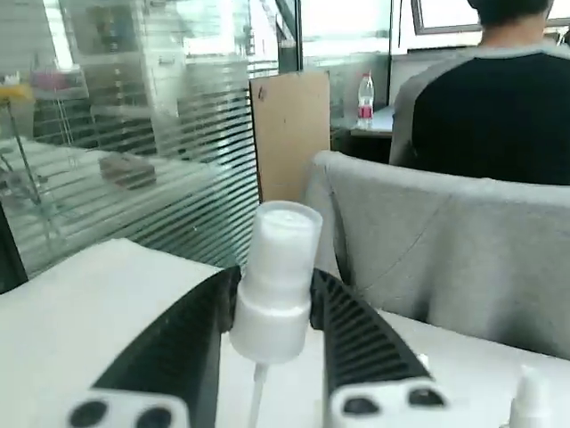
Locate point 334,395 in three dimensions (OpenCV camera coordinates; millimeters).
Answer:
(8, 35, 77)

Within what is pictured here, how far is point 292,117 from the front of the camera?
1.048 metres

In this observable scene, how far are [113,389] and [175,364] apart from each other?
0.044ft

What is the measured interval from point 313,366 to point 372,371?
1.249ft

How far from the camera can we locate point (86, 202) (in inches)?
28.69

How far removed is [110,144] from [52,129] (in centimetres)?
10.6

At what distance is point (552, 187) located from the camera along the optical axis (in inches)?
15.30

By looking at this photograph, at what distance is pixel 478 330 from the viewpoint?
0.471m

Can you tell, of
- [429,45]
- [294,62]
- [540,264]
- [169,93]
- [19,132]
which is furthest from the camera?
[429,45]

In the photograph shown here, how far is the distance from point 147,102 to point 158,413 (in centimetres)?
81.1

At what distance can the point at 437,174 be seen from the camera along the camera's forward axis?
0.438 meters

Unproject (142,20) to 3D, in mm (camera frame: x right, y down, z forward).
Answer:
(-283, -364, 756)

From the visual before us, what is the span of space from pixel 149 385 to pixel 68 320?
0.546 metres

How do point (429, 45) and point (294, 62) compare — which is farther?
point (429, 45)

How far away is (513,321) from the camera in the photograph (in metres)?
0.453

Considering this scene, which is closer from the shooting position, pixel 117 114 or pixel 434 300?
pixel 434 300

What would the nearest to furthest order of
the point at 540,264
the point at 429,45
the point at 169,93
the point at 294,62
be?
the point at 540,264 → the point at 169,93 → the point at 294,62 → the point at 429,45

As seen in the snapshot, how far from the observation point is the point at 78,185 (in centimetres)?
71.1

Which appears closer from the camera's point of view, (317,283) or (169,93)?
(317,283)

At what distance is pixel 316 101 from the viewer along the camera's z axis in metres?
1.124

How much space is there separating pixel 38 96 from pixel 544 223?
0.716 metres

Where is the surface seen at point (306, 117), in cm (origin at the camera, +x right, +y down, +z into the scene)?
(3.5, -26.6, 109.9)

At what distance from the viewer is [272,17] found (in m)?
1.048
